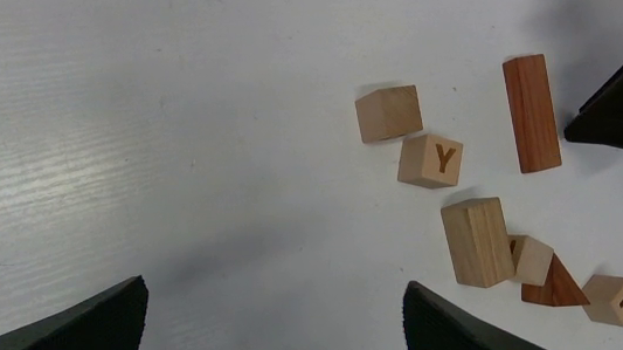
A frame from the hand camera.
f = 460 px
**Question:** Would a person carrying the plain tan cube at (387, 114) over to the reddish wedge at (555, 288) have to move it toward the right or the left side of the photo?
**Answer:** Right.

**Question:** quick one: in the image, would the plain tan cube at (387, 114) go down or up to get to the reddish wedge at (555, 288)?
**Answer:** Down.

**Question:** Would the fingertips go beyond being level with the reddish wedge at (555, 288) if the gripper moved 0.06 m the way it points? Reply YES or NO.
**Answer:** NO.

